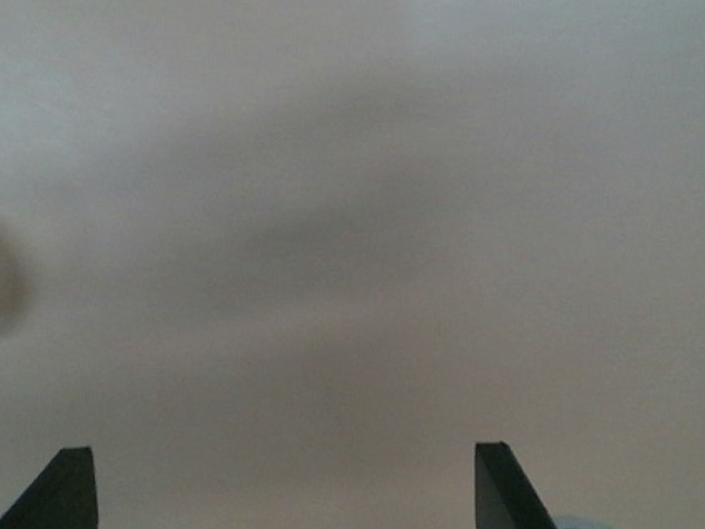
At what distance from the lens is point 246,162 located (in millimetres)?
487

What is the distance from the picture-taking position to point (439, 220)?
18.82 inches

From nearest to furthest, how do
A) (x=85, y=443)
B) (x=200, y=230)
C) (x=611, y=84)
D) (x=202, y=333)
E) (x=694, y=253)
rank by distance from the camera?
(x=611, y=84) → (x=694, y=253) → (x=200, y=230) → (x=202, y=333) → (x=85, y=443)

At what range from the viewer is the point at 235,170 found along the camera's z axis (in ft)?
1.61

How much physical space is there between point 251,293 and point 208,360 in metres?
0.08

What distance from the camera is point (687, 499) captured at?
528 mm

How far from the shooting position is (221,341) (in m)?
0.55

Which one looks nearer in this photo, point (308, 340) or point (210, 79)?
point (210, 79)

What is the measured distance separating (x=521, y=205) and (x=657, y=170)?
9.2cm

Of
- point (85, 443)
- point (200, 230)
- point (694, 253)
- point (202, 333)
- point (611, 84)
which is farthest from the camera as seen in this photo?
point (85, 443)

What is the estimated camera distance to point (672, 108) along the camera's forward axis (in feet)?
1.39

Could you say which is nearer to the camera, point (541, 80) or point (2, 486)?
point (541, 80)

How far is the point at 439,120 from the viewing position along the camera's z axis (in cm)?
45.2

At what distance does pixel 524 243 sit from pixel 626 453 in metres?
0.19

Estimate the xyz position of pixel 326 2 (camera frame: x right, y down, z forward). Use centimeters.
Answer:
(-1.8, -18.2, 43.5)

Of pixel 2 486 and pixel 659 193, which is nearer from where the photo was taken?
pixel 659 193

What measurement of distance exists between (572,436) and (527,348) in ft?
0.28

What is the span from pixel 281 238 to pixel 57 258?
20.4 centimetres

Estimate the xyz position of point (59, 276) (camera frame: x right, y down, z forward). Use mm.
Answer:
(-256, 11, 552)

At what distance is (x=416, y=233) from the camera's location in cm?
48.5

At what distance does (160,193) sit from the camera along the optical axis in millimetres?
509

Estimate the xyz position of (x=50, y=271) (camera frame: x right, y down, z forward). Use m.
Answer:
(-0.263, 0.006, 0.552)

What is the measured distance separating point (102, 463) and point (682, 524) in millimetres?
510
